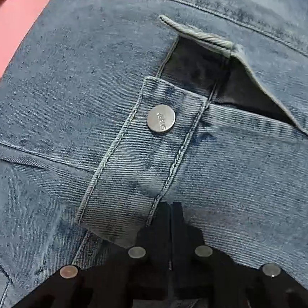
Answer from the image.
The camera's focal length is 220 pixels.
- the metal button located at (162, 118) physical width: 17 mm
